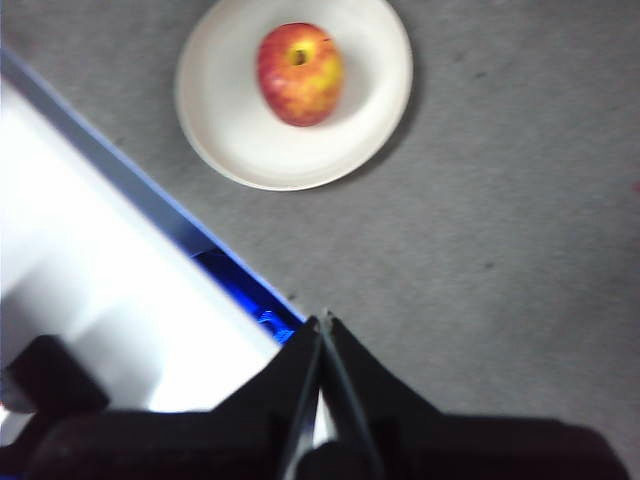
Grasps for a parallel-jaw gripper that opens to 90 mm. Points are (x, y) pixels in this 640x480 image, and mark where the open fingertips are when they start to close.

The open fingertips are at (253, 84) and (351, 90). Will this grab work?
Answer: Yes

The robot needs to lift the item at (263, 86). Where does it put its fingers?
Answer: [[249, 98], [354, 63]]

